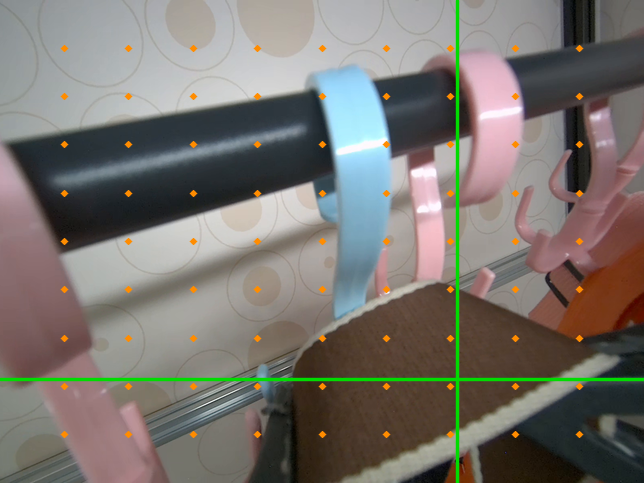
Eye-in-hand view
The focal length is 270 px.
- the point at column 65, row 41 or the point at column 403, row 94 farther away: The point at column 65, row 41
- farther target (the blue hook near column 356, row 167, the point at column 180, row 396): The point at column 180, row 396
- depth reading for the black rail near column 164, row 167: 4.7 centimetres
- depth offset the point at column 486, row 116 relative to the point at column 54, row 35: -20.9 centimetres
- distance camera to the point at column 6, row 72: 25.9 centimetres
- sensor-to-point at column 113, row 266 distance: 32.0 centimetres
